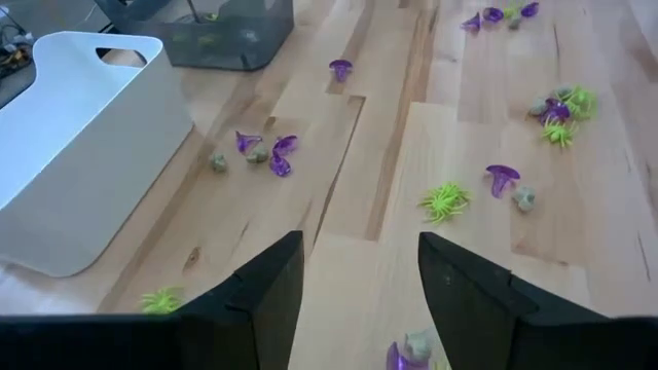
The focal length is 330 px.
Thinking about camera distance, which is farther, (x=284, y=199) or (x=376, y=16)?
(x=376, y=16)

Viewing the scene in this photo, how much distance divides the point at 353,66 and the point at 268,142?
13.5 centimetres

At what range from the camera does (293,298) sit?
0.087 meters

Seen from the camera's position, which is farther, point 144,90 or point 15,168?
point 15,168

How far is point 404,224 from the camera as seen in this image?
0.241 meters

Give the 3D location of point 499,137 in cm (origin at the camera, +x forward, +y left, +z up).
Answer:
(28.1, -14.2, 4.3)

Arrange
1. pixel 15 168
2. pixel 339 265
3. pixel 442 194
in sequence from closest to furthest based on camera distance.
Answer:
pixel 339 265 → pixel 442 194 → pixel 15 168

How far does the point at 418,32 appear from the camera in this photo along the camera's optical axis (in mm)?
390

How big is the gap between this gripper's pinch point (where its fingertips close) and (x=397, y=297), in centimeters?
11.7

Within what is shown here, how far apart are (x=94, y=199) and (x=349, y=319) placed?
0.195 meters

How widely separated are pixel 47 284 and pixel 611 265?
0.385 meters

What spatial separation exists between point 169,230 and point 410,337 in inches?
7.56

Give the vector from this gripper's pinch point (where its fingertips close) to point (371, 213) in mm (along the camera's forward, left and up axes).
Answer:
(139, -19, 0)

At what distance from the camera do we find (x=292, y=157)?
291mm

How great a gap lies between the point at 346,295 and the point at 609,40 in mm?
382

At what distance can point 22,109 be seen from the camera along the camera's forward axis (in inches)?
11.40

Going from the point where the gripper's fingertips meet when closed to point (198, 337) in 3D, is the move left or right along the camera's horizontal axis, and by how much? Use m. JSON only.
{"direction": "left", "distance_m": 0.026}

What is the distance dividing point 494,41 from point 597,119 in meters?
0.141

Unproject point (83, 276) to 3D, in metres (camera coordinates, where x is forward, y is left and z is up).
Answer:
(0.240, 0.181, -0.065)

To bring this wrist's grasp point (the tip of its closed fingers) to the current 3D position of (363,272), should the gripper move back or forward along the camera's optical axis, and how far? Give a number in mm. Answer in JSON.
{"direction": "forward", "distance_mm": 113}

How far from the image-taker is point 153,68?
0.260 metres

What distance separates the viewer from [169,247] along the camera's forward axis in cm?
24.9

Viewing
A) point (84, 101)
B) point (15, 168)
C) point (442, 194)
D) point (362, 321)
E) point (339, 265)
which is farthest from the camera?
point (84, 101)

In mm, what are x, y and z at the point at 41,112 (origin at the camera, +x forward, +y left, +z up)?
(303, 267, 69)

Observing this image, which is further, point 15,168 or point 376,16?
point 376,16

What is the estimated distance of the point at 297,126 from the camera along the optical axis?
314mm

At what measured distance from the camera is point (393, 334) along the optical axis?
19.7 cm
